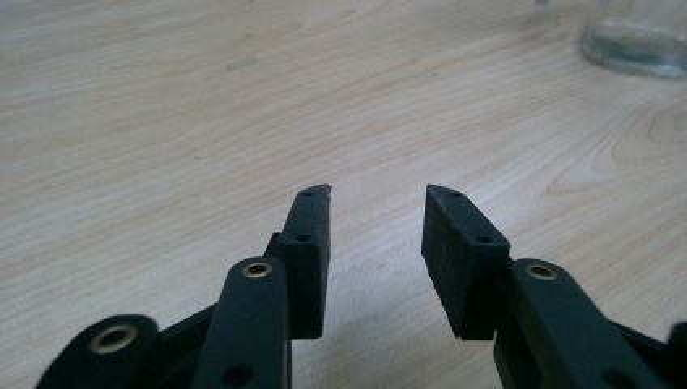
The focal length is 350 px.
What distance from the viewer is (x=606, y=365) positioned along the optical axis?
4.8 centimetres

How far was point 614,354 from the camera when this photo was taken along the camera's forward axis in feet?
0.16

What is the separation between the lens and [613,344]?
0.05 m

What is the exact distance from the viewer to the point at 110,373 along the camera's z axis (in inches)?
1.88

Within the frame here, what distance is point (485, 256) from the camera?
7.4cm
